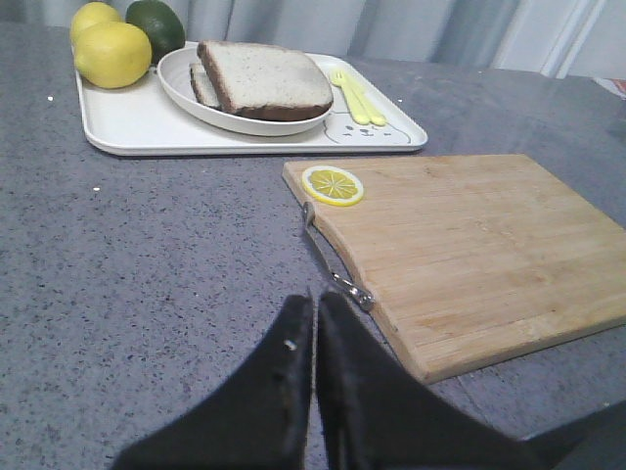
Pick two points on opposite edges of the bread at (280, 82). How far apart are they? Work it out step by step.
Real span ~ 13.6 cm
Edge pixels: (209, 77), (329, 87)
Apparent span = sqrt((329 - 209)**2 + (87 - 77)**2) = 120 px
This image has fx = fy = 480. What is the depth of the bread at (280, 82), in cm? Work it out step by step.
Depth = focal length * real span / apparent span = 480 * 13.6 / 120 = 54.4 cm
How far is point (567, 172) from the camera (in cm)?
62.7
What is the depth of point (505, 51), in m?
0.96
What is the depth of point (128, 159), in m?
0.42
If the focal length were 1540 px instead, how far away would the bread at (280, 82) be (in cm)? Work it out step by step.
Depth = focal length * real span / apparent span = 1540 * 13.6 / 120 = 174.5 cm
